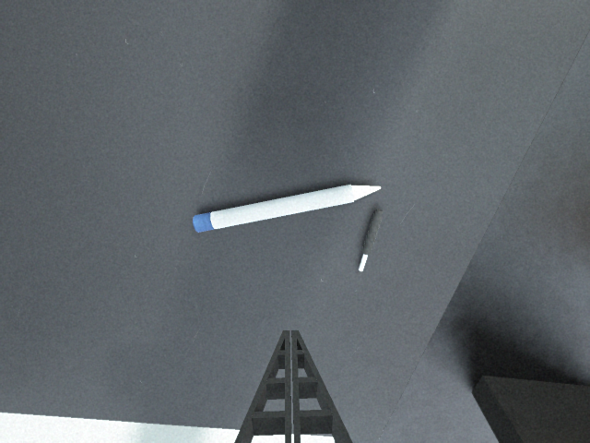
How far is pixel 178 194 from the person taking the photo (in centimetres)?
24.8

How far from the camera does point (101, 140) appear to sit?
228 millimetres

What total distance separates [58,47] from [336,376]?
360 millimetres

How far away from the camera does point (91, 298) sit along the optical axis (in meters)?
0.29

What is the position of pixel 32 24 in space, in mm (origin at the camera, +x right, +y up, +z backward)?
(-155, 116, -195)

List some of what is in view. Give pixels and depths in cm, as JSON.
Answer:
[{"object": "marker", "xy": [280, 207], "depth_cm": 24.2}, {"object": "plug", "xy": [371, 236], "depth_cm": 26.3}]

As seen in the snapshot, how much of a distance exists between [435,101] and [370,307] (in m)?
0.18

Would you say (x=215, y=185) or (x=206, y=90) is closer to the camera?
(x=206, y=90)

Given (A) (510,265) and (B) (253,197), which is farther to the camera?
(A) (510,265)

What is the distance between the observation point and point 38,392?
0.35m

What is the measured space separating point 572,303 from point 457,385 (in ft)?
1.76

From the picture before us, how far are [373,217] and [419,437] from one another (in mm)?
1717

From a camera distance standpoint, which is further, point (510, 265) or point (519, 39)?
point (510, 265)

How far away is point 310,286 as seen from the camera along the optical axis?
293 millimetres

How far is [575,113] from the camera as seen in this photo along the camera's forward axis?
86.9cm

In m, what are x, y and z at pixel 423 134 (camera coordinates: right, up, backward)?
(0.091, 0.062, -0.234)

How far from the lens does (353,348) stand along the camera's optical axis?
0.33 metres

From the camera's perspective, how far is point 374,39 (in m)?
0.20
